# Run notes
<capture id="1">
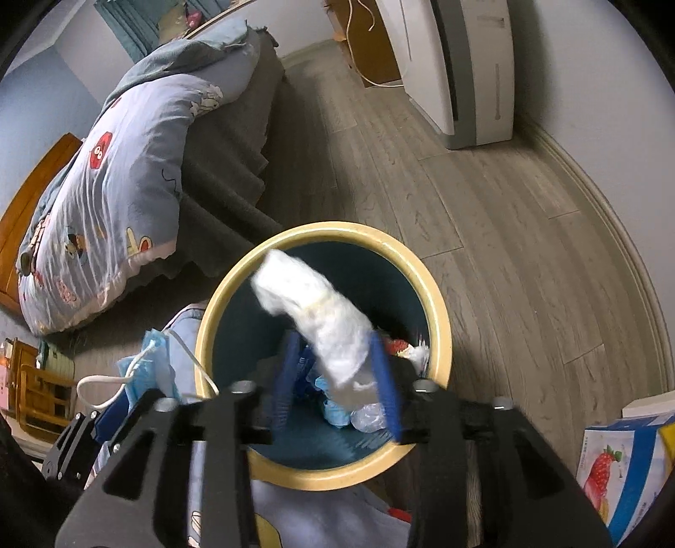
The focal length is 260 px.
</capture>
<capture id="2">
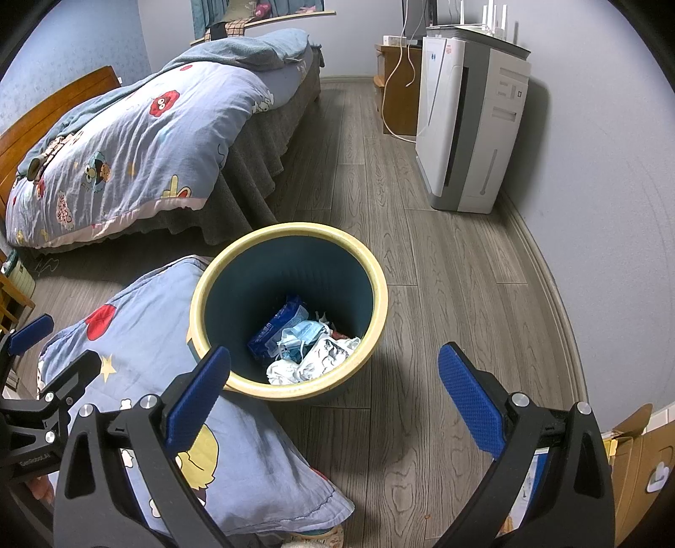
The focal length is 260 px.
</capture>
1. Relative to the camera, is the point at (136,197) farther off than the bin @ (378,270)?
yes
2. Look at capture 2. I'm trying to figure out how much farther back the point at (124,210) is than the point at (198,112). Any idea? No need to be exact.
13 centimeters
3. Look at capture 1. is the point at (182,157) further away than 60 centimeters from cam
no
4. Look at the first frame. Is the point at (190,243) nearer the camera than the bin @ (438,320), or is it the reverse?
the bin @ (438,320)
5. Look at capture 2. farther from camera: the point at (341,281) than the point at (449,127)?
no
